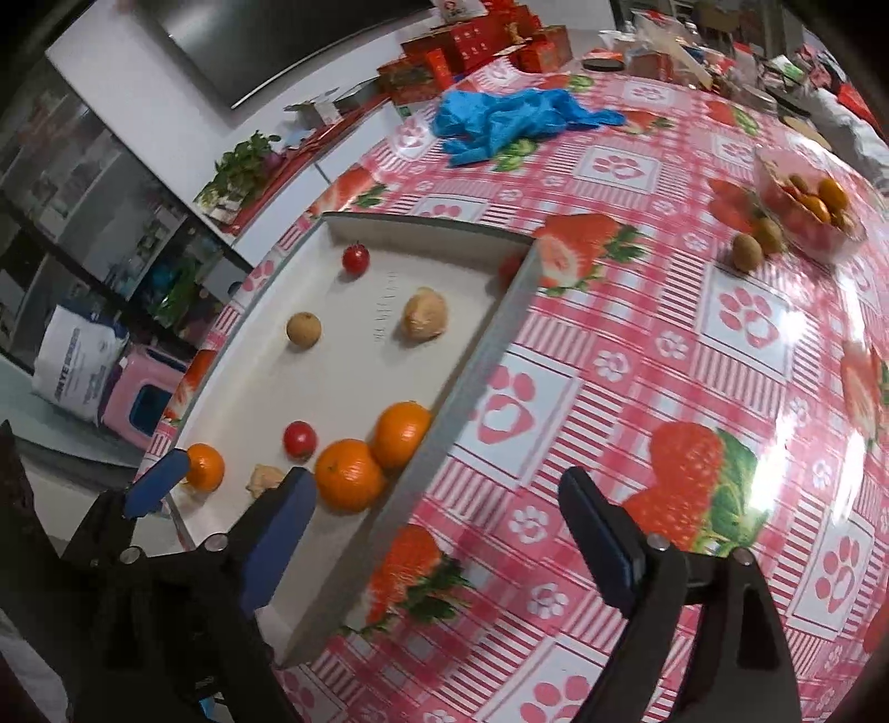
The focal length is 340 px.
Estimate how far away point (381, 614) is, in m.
0.156
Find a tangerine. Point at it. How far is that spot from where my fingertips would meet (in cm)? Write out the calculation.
Where the fingertips would meet: pixel (438, 474), depth ≈ 12.9 cm
Tangerine: pixel (350, 480), depth ≈ 16.0 cm
Forward = object depth - fingertip depth = 16.0 - 12.9 = 3.1 cm
Right of the fingertips ≈ -4.3 cm
Down from the fingertips ≈ 1.3 cm
Distance = √(forward² + right² + down²) = √(3.1² + (-4.3)² + 1.3²) = 5.5 cm
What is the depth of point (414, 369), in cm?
21.0
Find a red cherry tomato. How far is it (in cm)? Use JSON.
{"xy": [300, 440], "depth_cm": 19.6}
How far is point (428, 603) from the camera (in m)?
0.151
